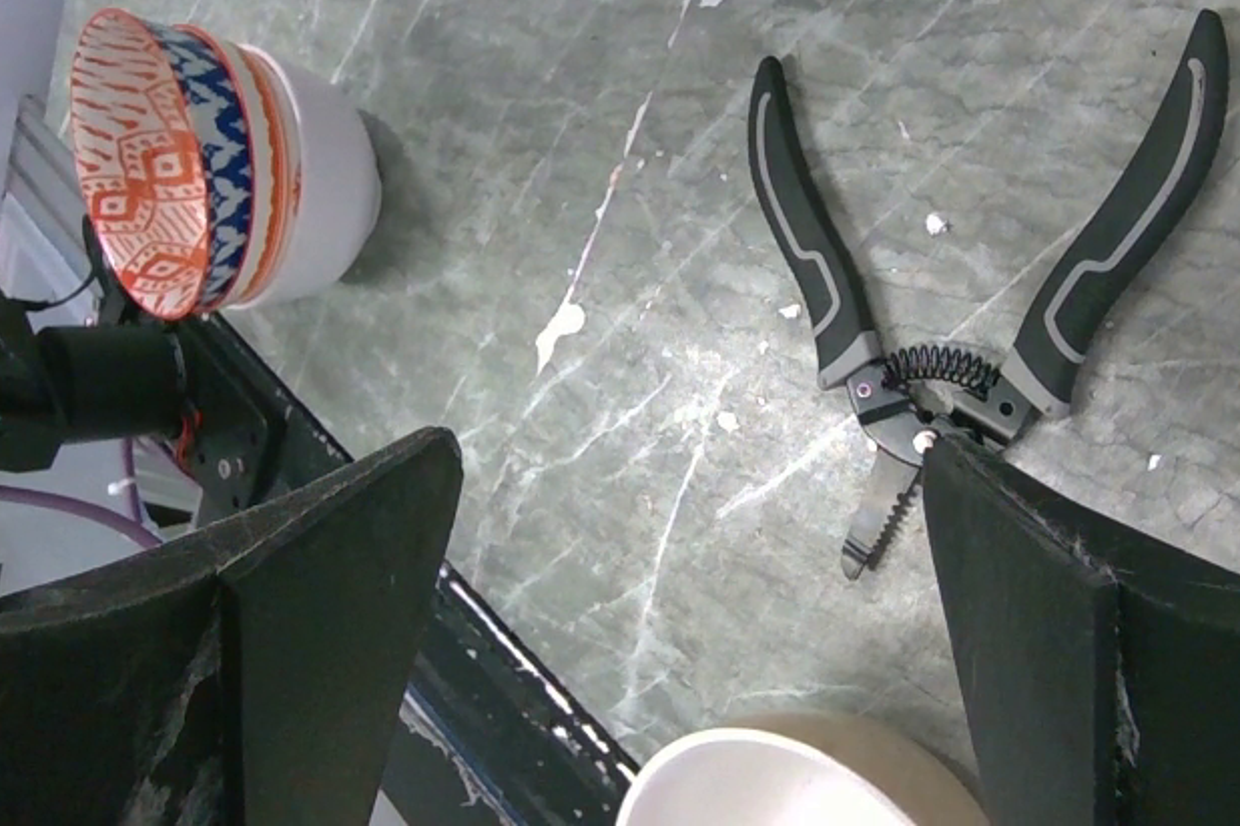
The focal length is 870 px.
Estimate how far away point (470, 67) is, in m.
0.360
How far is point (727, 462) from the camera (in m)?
0.295
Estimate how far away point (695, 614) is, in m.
0.305
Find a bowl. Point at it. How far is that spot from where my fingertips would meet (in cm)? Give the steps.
Where the fingertips would meet: at (690, 450), depth ≈ 14.9 cm
Bowl: at (899, 786), depth ≈ 20.8 cm
Forward = object depth - fingertip depth = 20.8 - 14.9 = 5.9 cm
Right of the fingertips ≈ 4.8 cm
Down from the fingertips ≈ 8.9 cm
Distance = √(forward² + right² + down²) = √(5.9² + 4.8² + 8.9²) = 11.7 cm
